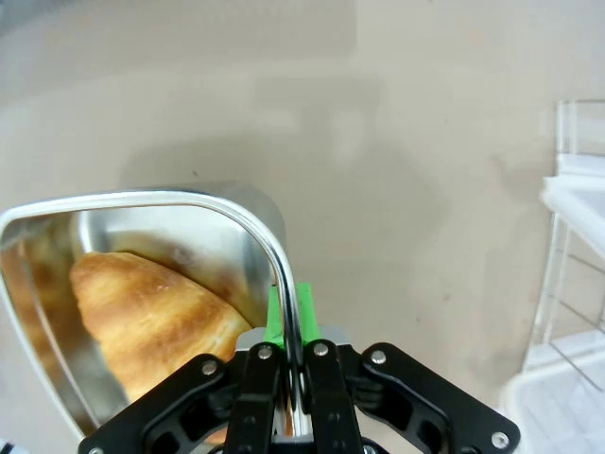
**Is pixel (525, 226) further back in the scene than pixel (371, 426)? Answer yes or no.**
No.

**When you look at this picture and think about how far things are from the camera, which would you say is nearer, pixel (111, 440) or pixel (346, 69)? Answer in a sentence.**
Pixel (111, 440) is nearer.

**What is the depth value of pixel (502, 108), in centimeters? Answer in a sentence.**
It's roughly 19.8 cm from the lens.

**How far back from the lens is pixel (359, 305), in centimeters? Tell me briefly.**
Depth: 23.8 cm.

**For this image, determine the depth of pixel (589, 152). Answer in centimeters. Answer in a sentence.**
Its depth is about 19.9 cm.

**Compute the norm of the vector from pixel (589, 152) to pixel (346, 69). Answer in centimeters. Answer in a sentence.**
My estimate is 20.4 cm.

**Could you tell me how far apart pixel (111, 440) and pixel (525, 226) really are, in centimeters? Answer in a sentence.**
The distance is about 26.9 cm.

